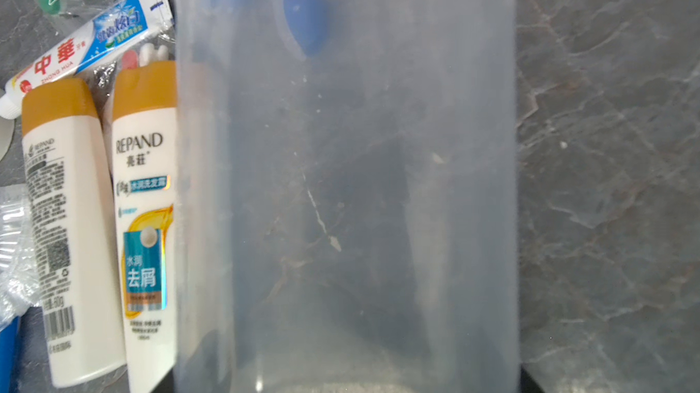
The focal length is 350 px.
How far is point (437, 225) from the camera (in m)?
0.119
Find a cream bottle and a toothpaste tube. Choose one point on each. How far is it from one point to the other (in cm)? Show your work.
Cream bottle: at (71, 197), depth ≈ 14.5 cm
Toothpaste tube: at (136, 18), depth ≈ 16.4 cm
Gap across the image ≈ 7.8 cm
Depth gap = 16.4 − 14.5 = 1.9 cm
Total distance = √(gap across the image² + depth gap²) = √(7.8² + 1.9²) = 8.0 cm
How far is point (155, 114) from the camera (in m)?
0.130
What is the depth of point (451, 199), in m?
0.119
